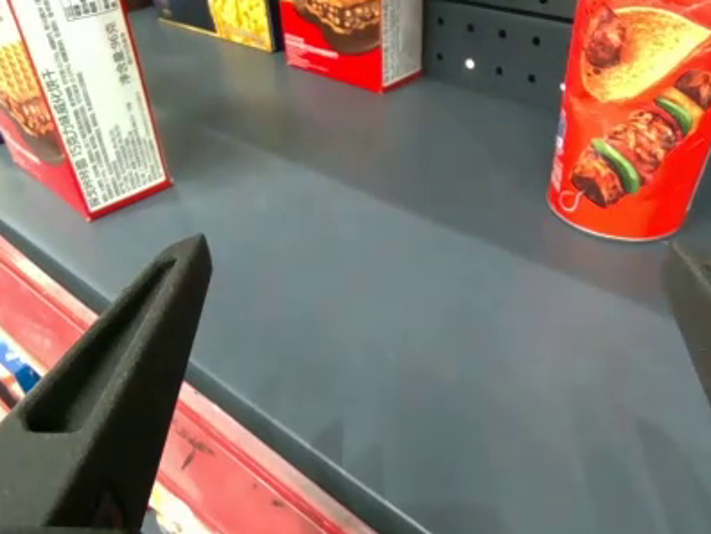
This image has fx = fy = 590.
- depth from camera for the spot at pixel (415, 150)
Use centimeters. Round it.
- 38 centimeters
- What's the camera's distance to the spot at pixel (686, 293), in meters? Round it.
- 0.11 meters
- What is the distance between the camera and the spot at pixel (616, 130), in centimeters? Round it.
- 27 centimeters
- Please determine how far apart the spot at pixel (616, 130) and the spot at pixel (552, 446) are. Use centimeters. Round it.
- 15 centimeters
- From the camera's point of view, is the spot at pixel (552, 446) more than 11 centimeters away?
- yes
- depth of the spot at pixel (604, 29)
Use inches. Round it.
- 10 inches
